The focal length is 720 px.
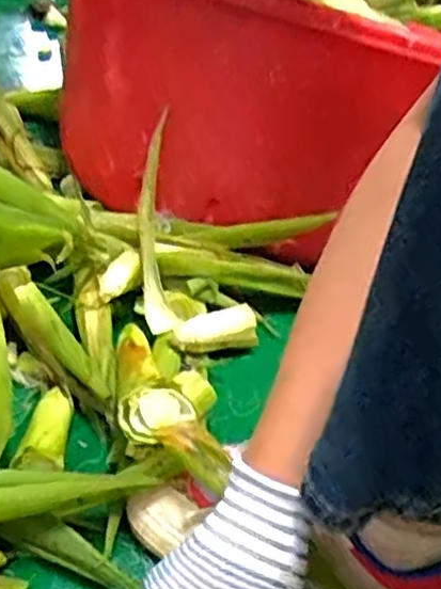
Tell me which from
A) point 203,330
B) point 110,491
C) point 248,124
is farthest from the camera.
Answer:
point 248,124

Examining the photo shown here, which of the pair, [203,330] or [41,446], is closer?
[41,446]

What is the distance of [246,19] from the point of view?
67.1 centimetres

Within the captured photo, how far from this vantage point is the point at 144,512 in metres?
0.482

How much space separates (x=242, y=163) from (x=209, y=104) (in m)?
0.064

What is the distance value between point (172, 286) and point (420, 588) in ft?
1.134

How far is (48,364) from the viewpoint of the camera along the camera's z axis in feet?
1.915

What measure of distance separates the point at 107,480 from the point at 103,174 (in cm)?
37.3

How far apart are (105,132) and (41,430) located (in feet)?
1.074

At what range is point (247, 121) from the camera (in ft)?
2.326

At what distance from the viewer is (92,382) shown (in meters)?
0.570

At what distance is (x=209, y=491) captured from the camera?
0.470 metres

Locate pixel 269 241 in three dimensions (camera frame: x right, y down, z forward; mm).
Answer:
(45, -47, 692)

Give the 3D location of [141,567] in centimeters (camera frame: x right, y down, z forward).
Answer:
(-5.6, 19.3, 48.9)

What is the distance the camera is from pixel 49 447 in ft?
1.687

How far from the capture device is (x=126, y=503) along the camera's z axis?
48.6 centimetres

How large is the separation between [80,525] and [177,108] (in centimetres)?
39.8

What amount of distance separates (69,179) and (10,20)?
0.501 meters

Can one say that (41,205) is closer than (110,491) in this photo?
No

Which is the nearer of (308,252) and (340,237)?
(340,237)

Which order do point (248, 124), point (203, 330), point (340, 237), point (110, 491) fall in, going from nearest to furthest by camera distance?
point (340, 237) → point (110, 491) → point (203, 330) → point (248, 124)

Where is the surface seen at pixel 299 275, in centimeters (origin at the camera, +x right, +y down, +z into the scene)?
(7.6, -1.6, 72.1)

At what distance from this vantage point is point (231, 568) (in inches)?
13.41
